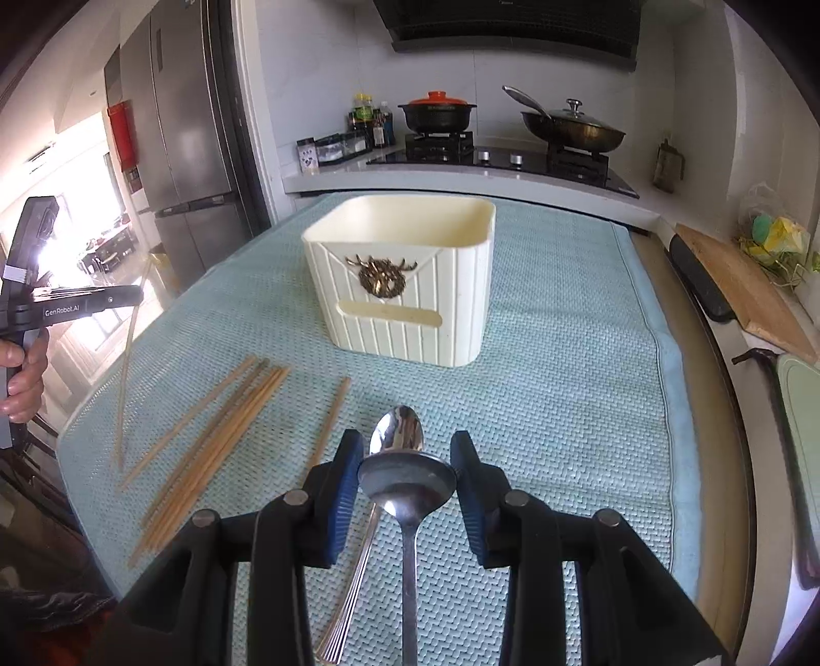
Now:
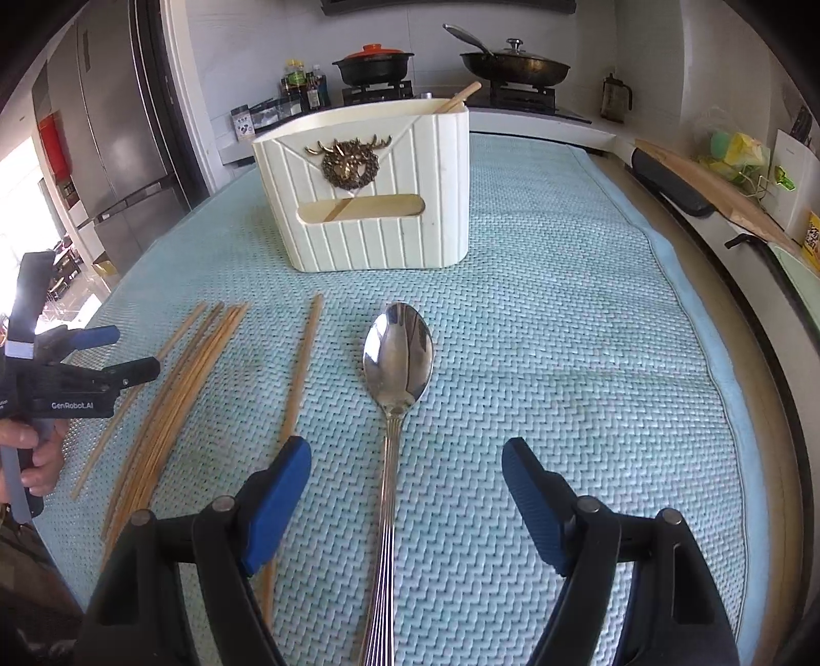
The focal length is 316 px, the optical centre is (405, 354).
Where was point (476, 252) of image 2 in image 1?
[488, 354]
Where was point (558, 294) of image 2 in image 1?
[547, 406]
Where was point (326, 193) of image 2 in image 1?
[362, 296]
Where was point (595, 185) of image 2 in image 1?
[625, 276]
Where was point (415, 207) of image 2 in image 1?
[434, 321]
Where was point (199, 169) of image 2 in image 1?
[262, 194]
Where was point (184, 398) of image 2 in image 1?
[228, 437]
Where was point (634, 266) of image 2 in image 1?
[633, 378]
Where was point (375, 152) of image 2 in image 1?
[403, 273]
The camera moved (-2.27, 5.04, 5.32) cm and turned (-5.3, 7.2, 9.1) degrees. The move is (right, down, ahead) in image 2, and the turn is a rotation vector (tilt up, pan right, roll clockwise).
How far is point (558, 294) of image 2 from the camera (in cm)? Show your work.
In image 1: (547, 406)
Lens distortion: too large to triangulate
Depth by eye ≈ 22.2 cm
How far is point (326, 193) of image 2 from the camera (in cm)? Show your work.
In image 1: (362, 296)
Lens distortion: too large to triangulate
Depth by eye ≈ 20.0 cm
